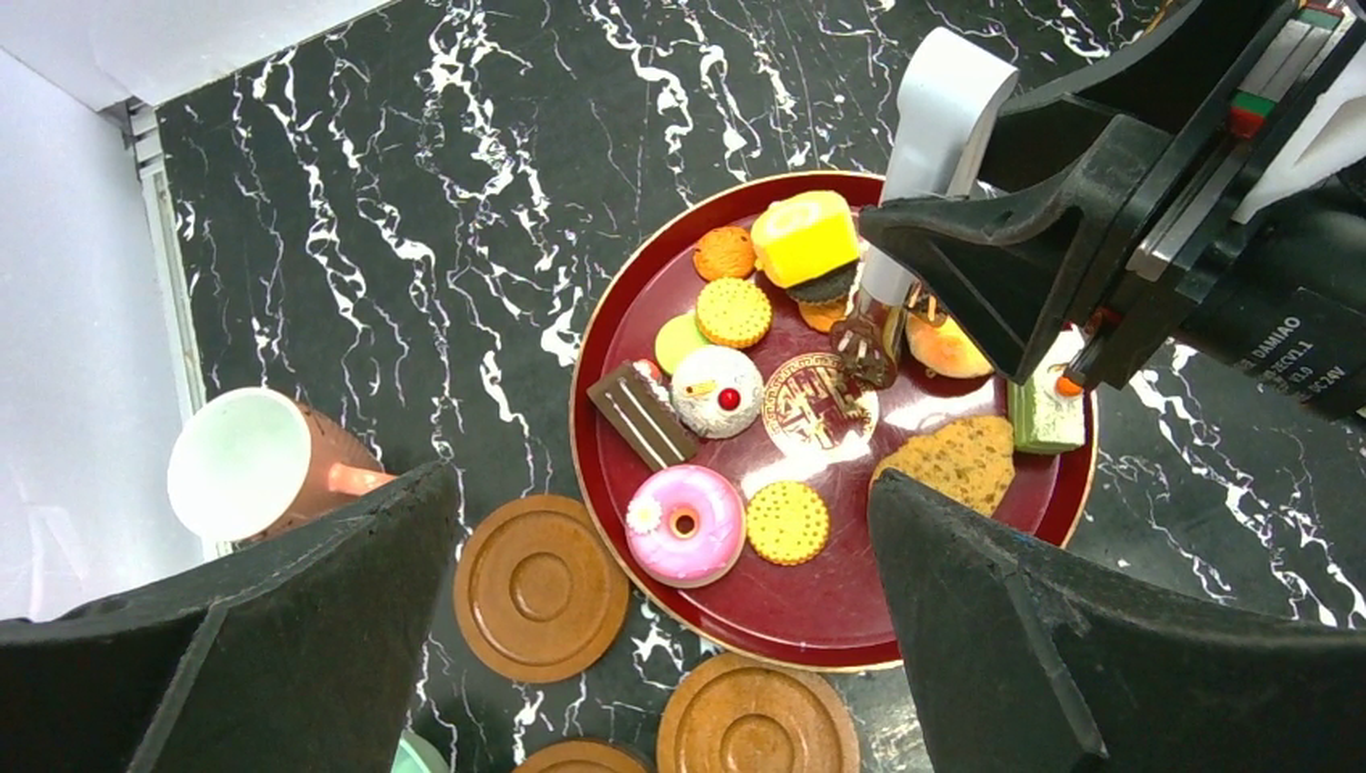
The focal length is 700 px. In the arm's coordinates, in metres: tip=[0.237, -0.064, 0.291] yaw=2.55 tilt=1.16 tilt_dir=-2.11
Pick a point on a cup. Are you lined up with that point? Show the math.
Cup: pixel (268, 467)
Where the gripper would land if it went straight down: (720, 550)
Gap right in the picture ≈ -0.248 m
Gap up in the picture ≈ 0.042 m
Picture right, in the arm's axes = (cos(yaw), sin(yaw)) = (cos(2.55), sin(2.55)) = (-0.830, 0.558)
Picture up, in the arm's axes = (-sin(yaw), cos(yaw)) = (-0.558, -0.830)
Move = gap right × picture right + gap up × picture up = -0.248 × (-0.830, 0.558) + 0.042 × (-0.558, -0.830) = (0.182, -0.173) m
New position = tip + move = (0.237, -0.064) + (0.182, -0.173) = (0.419, -0.237) m
Length of the move = √(0.182² + (-0.173)²) = 0.251 m
Lined up (within 0.02 m)? 0.251 ≥ 0.02, so no
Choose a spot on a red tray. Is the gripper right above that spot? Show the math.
Red tray: pixel (799, 615)
Where the gripper would land if it went straight down: (720, 550)
Gap right in the picture ≈ 0.043 m
Gap up in the picture ≈ -0.035 m
Picture right, in the arm's axes = (cos(yaw), sin(yaw)) = (cos(2.55), sin(2.55)) = (-0.830, 0.558)
Picture up, in the arm's axes = (-sin(yaw), cos(yaw)) = (-0.558, -0.830)
Move = gap right × picture right + gap up × picture up = 0.043 × (-0.830, 0.558) + (-0.035) × (-0.558, -0.830) = (-0.016, 0.053) m
New position = tip + move = (0.237, -0.064) + (-0.016, 0.053) = (0.221, -0.011) m
Length of the move = √((-0.016)² + 0.053²) = 0.055 m
Lined up (within 0.02 m)? 0.055 ≥ 0.02, so no
